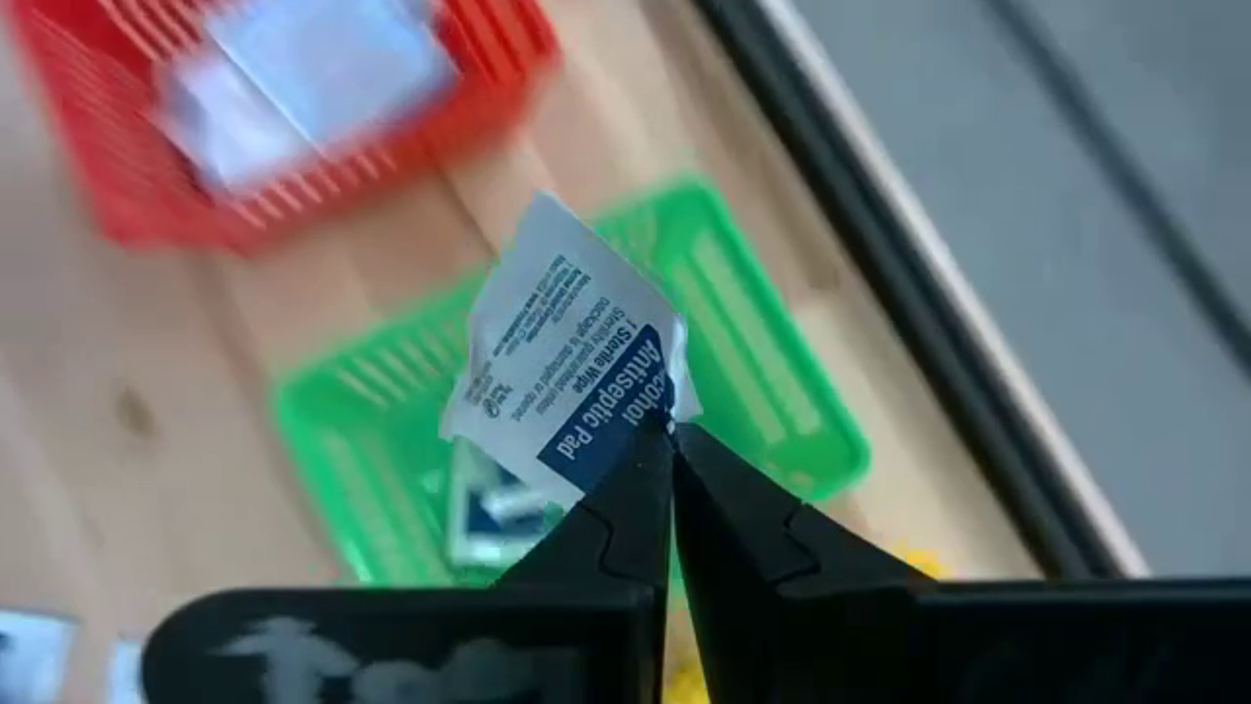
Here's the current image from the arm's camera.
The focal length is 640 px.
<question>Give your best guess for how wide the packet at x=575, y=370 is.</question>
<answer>Approximately 1.5 in.</answer>
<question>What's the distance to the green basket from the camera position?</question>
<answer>Its depth is about 8.6 in.</answer>
